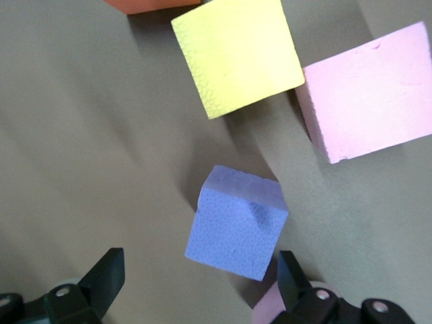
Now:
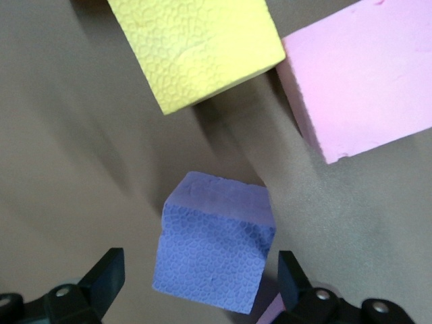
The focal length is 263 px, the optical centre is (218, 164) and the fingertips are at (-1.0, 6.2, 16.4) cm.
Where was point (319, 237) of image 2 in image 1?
[320, 226]
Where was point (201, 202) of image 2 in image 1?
[229, 189]
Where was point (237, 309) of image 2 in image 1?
[252, 276]
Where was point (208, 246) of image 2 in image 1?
[233, 223]
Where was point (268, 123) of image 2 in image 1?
[283, 129]
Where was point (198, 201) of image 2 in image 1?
[226, 188]
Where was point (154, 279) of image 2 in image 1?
[187, 249]
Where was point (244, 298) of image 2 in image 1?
[258, 267]
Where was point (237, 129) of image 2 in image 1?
[257, 132]
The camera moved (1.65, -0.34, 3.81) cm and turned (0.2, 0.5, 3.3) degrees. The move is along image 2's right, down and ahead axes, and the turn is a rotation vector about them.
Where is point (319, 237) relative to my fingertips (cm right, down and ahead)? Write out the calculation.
Same point in image 1: (320, 226)
Lens distortion: small
With the camera's turn undone = (320, 226) rotated by (-0.2, -0.5, -3.3) degrees = (321, 221)
Disparity in y = 221 - 237 = -16 px
Pixels from centre = 221 - 164 = 57 px
Depth = (focal length · move down - pixels from centre · move ahead) / disparity = (263 · (-0.34) - 57 · 3.81) / (-16) = (-89.42 - 217.17) / (-16) = -306.59 / (-16) = 19.2 cm
Right of the camera = (x - centre x) · depth / focal length = (319 - 218) · 19.2 / 263 = 7.4 cm
Down from the camera = (y - centre y) · depth / focal length = (237 - 164) · 19.2 / 263 = 5.3 cm
Offset = (right, down, depth) - fingertips = (7.4, 5.3, 19.2) - (-1.0, 6.2, 16.4) = (8.4, -0.9, 2.8) cm
Would closing now pinch that exact spot? no
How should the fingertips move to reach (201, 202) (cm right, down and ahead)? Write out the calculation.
Same point in image 1: (229, 189)
Lens distortion: small
With the camera's turn undone = (229, 189) rotated by (-0.2, -0.5, -3.3) degrees = (228, 189)
Disparity in x = 228 - 201 = 27 px
Pixels from centre = 228 - 218 = 10 px
Depth = (focal length · move right - pixels from centre · move ahead) / disparity = (263 · 1.65 - 10 · 3.81) / 27 = (433.95 - 38.1) / 27 = 395.85 / 27 = 14.7 cm
Right of the camera = (x - centre x) · depth / focal length = (201 - 218) · 14.7 / 263 = -1.0 cm
Down from the camera = (y - centre y) · depth / focal length = (202 - 164) · 14.7 / 263 = 2.1 cm
Offset = (right, down, depth) - fingertips = (-1.0, 2.1, 14.7) - (-1.0, 6.2, 16.4) = (0.0, -4.1, -1.7) cm
Would closing now pinch that exact spot? no
